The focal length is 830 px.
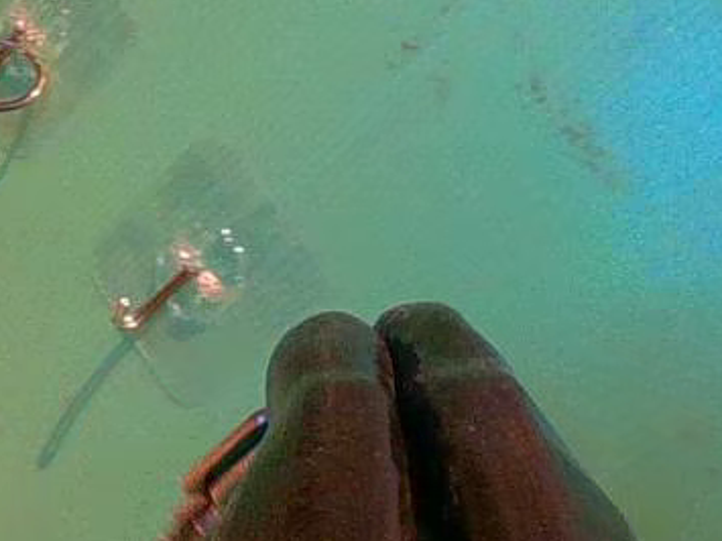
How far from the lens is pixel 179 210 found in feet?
0.700

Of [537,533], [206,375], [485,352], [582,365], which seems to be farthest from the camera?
[206,375]

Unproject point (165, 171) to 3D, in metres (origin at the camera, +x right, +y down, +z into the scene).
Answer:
(-0.052, -0.026, 0.216)

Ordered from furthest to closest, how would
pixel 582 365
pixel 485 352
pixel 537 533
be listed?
pixel 582 365 → pixel 485 352 → pixel 537 533

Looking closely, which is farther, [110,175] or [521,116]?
[110,175]

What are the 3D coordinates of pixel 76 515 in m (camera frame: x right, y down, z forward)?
(-0.077, 0.066, 0.215)

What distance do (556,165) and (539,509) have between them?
0.127 m

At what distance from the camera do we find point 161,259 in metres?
0.214

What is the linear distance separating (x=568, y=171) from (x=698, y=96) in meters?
0.029

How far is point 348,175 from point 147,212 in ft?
0.189

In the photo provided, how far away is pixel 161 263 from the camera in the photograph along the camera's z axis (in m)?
0.214

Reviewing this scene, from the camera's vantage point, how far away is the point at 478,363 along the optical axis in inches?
3.17

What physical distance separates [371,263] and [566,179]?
47mm

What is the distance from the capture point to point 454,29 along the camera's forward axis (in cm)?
19.2

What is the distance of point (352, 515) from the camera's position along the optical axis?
6.2 cm

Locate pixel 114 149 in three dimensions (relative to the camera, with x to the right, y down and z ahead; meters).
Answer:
(-0.067, -0.033, 0.222)

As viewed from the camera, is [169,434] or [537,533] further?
[169,434]

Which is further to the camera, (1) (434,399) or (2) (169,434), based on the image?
(2) (169,434)

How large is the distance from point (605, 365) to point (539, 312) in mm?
17

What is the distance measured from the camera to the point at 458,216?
0.187m

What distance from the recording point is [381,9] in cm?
19.8

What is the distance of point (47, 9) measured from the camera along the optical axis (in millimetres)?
234

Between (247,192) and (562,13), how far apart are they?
8.4 centimetres
